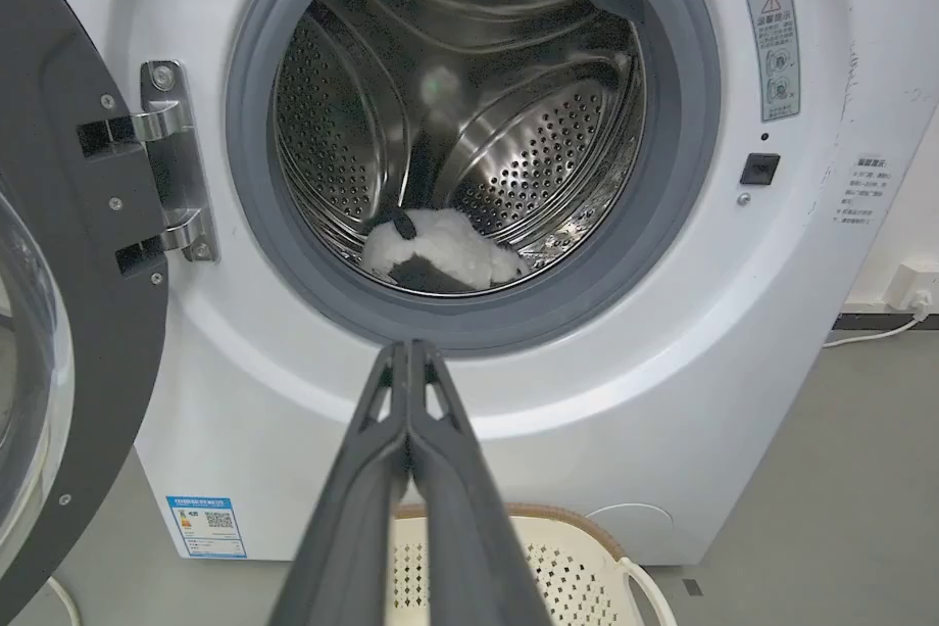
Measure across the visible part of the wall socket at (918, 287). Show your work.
Real size ≈ 10.6 cm
Endpoints: (906, 311), (932, 262)
Size in pixels = √((932 - 906)² + (311 - 262)²) = 55 px
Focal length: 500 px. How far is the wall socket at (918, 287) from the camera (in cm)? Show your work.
Distance from the camera = focal length × real size / size in pixels = 500 × 10.6 / 55 = 96.4 cm
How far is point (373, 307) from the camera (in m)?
0.43
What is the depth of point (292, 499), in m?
0.52
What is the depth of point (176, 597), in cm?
56.9
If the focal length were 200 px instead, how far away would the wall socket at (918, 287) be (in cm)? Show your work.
Distance from the camera = focal length × real size / size in pixels = 200 × 10.6 / 55 = 38.5 cm
